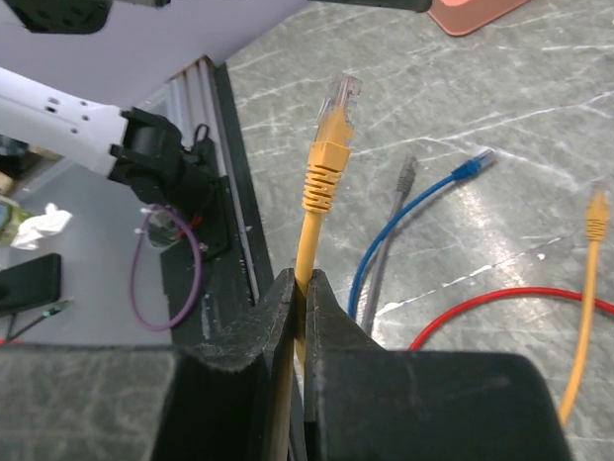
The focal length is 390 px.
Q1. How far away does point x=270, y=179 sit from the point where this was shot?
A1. 512 millimetres

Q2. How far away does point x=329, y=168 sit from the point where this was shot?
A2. 119 millimetres

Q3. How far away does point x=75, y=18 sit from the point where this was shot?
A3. 243 millimetres

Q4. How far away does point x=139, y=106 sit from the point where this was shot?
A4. 736 millimetres

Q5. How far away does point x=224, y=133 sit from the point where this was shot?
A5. 594 millimetres

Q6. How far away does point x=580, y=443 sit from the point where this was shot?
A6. 273 millimetres

